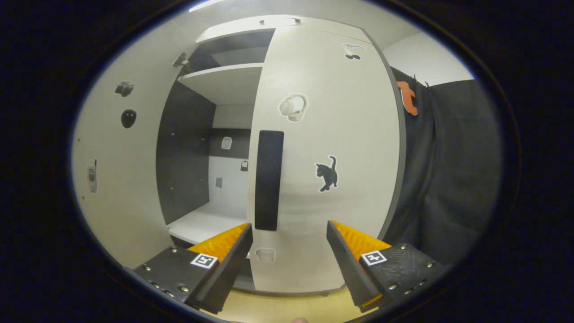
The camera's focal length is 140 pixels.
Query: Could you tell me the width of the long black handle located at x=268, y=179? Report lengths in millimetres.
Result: It measures about 28 mm.
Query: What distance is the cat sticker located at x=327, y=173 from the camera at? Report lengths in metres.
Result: I'd say 0.197 m.
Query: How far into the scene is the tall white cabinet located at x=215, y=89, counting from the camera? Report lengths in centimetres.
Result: Somewhere near 34.3 cm.
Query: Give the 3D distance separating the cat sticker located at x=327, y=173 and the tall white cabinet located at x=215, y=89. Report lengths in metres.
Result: Approximately 0.418 m.
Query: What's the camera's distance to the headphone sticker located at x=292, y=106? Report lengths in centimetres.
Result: The camera is 19.1 cm from the headphone sticker located at x=292, y=106.
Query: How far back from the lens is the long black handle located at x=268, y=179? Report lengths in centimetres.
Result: Its depth is about 16.1 cm.
